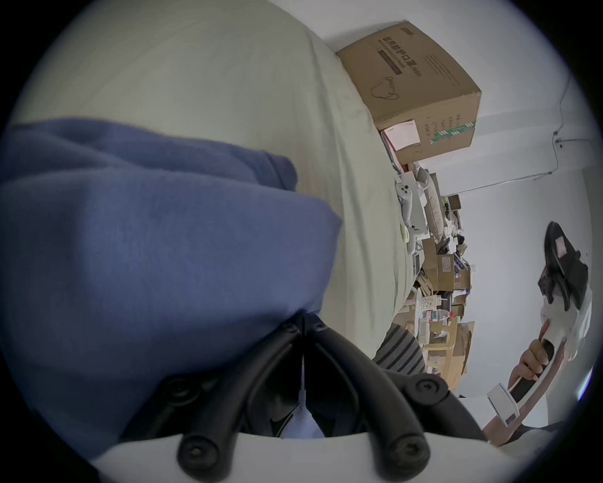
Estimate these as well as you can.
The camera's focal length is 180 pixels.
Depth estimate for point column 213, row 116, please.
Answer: Point column 213, row 116 sits about 9.1 centimetres away.
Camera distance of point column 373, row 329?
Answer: Point column 373, row 329 sits about 21.9 centimetres away.
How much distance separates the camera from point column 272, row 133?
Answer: 13.1 centimetres, roughly.
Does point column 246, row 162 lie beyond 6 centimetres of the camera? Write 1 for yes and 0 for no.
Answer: 1
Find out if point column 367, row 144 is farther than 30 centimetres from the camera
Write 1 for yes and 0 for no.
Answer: 1
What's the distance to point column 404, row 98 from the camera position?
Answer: About 46.2 centimetres from the camera.
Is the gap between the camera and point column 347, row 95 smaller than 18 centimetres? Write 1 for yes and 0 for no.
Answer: 0
